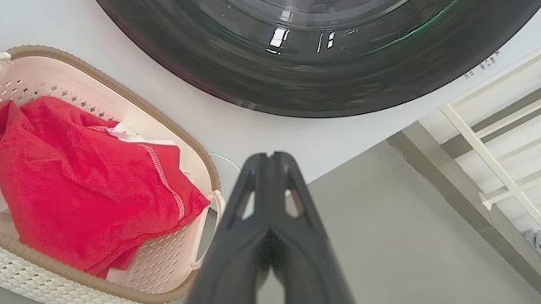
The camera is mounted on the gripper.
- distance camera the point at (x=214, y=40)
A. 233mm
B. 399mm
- B. 399mm
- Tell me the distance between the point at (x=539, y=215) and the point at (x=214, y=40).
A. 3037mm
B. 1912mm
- B. 1912mm
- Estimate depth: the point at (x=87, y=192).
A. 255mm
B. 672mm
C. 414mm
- C. 414mm
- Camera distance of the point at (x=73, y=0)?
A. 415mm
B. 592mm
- A. 415mm
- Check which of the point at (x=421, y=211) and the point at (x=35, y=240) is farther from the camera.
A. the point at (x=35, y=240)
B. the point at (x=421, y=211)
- B. the point at (x=421, y=211)
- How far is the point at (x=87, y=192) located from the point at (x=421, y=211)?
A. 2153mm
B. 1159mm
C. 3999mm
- B. 1159mm
